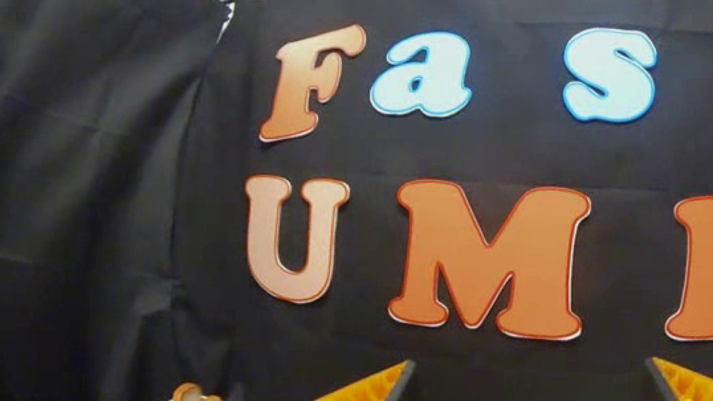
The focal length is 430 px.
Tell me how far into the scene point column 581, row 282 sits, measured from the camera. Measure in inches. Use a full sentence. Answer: Seen from the camera, point column 581, row 282 lies at a depth of 26.0 inches.
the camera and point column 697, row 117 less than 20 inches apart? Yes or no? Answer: no
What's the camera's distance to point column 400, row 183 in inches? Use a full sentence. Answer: Measured from the camera, point column 400, row 183 is 34.5 inches away.
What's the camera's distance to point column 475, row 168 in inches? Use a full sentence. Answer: From the viewpoint of this photo, point column 475, row 168 is 31.8 inches away.
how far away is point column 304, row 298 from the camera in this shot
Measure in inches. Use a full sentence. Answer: Along the camera's viewing axis, point column 304, row 298 is 36.8 inches out.
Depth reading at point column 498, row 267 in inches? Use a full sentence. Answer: Relative to the camera, point column 498, row 267 sits at a depth of 28.9 inches.
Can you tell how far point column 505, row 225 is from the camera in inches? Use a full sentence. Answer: In this image, the depth of point column 505, row 225 is roughly 29.4 inches.
